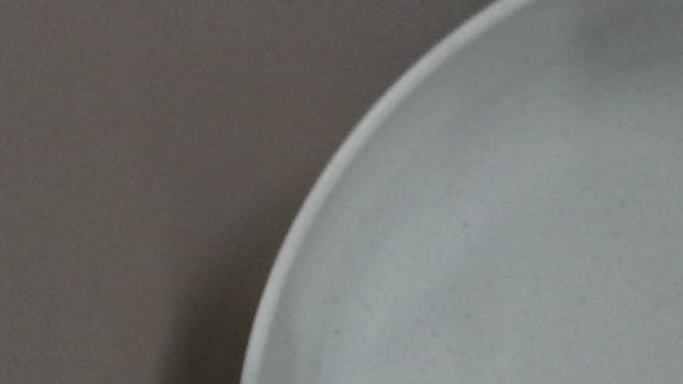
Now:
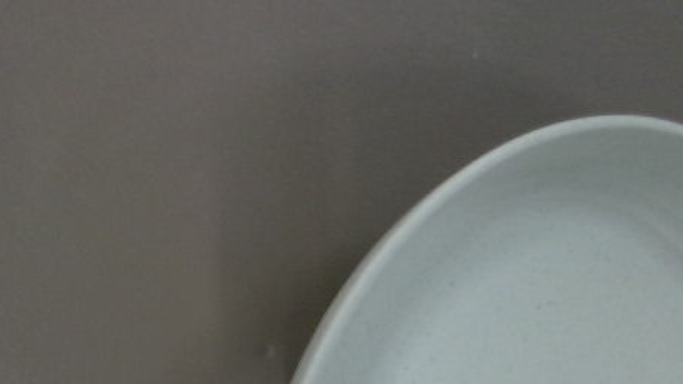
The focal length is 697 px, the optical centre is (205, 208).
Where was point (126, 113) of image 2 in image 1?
[204, 97]
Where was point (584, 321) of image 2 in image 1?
out of view
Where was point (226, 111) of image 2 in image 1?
[322, 90]
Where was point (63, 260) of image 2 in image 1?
[138, 272]
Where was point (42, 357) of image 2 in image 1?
out of view
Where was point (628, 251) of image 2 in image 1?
out of view
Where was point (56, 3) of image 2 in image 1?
out of view
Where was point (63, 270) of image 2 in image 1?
[138, 284]
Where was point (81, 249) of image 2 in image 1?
[158, 259]
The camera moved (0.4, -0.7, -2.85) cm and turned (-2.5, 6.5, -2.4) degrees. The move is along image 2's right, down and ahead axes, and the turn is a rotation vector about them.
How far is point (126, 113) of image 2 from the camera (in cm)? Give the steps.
Match in image 1: (204, 97)
Lens distortion: small
Without the rotation = (204, 97) rotated by (2.5, -6.5, 2.4) degrees = (130, 63)
Disparity in y = 63 - 113 = -50 px
Pixels from centre = 63 - 208 = -145 px
Depth = (focal length * move down - pixels from centre * move ahead) / disparity = (697 * (-0.7) - (-145) * (-2.85)) / (-50) = (-487.9 - 413.25) / (-50) = -901.15 / (-50) = 18.0 cm
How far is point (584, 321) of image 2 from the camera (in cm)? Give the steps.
Match in image 1: out of view, so can't triangulate
Estimated depth ≈ 19.3 cm
